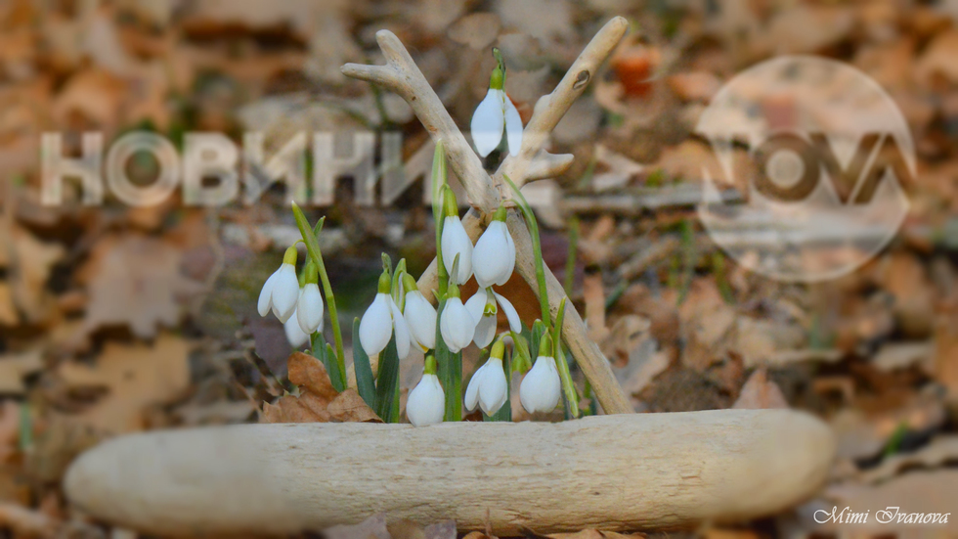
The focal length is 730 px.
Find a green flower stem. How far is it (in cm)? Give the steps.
Position in the image: (442, 275)
Endpoints: (436, 142), (452, 420)
Size in the image = sqrt((452 - 436)^2 + (420 - 142)^2) = 278 px
Real size: about 10.2 cm
Depth = focal length * real size / size in the image = 730 * 10.2 / 278 = 26.8 cm
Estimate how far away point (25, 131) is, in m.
0.195
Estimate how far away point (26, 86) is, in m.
0.195
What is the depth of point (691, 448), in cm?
24.0
